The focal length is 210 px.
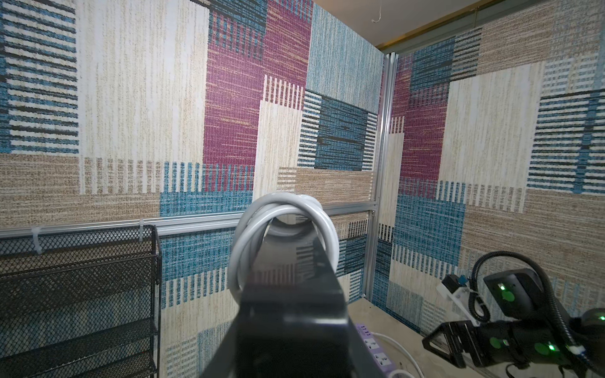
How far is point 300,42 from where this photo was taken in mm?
566

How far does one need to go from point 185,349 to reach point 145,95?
512 millimetres

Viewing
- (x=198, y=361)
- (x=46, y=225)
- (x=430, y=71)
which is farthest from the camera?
(x=430, y=71)

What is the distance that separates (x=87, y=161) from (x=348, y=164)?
0.697 meters

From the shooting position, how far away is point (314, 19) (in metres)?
0.588

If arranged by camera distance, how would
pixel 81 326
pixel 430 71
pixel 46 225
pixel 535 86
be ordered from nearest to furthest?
pixel 46 225, pixel 81 326, pixel 535 86, pixel 430 71

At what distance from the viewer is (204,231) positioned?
479 millimetres

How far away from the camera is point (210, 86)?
0.435 m

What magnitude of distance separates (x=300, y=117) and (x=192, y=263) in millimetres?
444

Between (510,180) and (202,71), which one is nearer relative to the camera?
(202,71)

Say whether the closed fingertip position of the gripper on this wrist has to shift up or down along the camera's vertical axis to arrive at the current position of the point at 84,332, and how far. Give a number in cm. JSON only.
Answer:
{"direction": "down", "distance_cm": 18.8}

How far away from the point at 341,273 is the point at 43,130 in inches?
33.84

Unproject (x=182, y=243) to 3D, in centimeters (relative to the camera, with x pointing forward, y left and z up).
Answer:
(45.4, 23.5, -12.0)

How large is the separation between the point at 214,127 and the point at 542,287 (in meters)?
0.656

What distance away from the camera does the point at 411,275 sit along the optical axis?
78.5cm

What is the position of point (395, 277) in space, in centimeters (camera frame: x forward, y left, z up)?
(83.3, -40.6, -34.6)

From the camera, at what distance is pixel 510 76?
22.89 inches

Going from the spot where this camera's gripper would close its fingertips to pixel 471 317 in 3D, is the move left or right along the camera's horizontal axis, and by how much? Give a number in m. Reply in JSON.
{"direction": "right", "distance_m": 0.361}

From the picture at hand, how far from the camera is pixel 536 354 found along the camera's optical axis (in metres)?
0.346

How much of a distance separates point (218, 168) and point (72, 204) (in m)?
0.237

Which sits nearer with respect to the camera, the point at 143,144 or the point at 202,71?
the point at 143,144

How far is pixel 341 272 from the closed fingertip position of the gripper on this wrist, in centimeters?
80.8

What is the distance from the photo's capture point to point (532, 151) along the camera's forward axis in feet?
1.803

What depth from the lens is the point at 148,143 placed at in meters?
0.382

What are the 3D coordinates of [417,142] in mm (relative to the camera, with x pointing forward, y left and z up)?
(769, -455, 139)

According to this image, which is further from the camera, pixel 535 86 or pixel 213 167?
pixel 535 86

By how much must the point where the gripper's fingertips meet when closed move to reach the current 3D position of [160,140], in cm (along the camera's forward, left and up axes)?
(29.8, 24.5, 12.5)
